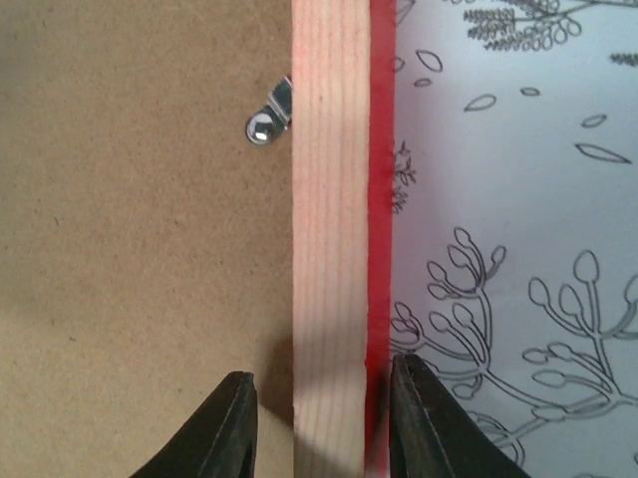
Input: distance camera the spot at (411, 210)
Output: about 9.5 centimeters
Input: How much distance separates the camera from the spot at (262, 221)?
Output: about 10.0 centimeters
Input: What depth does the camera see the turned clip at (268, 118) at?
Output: about 9.6 centimeters
